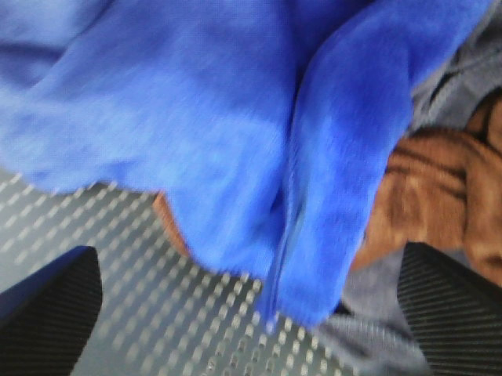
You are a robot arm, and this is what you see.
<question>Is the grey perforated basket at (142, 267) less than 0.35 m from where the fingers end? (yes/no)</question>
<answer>Yes.</answer>
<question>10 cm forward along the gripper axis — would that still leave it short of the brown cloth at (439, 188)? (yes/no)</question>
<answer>No.</answer>
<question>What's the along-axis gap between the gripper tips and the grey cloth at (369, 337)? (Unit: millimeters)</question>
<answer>75 mm.</answer>
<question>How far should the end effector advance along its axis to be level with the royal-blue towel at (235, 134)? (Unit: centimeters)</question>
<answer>7.2 cm.</answer>
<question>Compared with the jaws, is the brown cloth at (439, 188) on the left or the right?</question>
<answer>Right.</answer>
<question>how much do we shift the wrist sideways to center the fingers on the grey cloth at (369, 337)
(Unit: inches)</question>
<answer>Right by 2.8 in.</answer>
